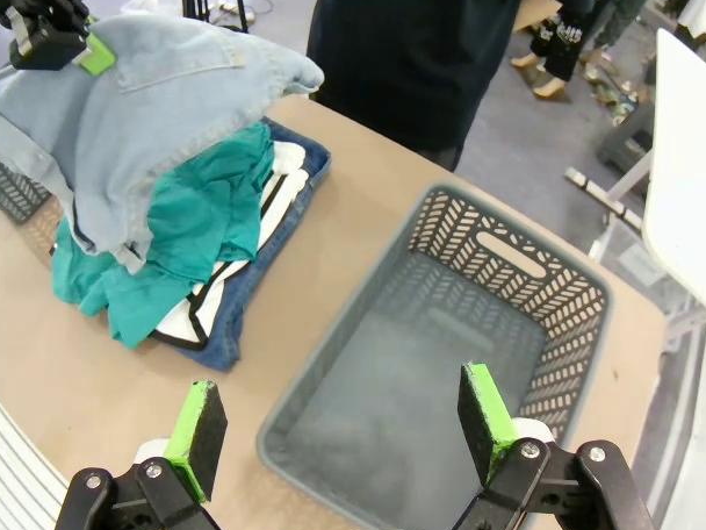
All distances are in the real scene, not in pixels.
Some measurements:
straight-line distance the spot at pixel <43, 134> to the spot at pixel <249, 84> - 167 mm
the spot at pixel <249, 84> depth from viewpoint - 294 mm
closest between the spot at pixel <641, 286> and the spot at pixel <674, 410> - The spot at pixel <674, 410>
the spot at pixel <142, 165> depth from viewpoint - 281 mm
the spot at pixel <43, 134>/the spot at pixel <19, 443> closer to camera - The spot at pixel <43, 134>
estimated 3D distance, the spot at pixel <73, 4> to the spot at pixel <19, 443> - 449 mm
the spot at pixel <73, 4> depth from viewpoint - 190 mm
